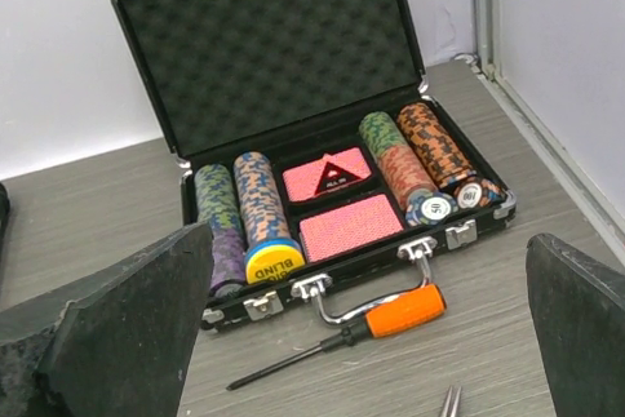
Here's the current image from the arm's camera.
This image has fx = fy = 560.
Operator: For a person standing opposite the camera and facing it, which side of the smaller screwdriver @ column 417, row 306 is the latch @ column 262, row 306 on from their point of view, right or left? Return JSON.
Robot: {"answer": "right"}
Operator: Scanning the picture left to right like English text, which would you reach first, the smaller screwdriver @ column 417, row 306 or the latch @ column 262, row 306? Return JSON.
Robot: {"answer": "the latch"}
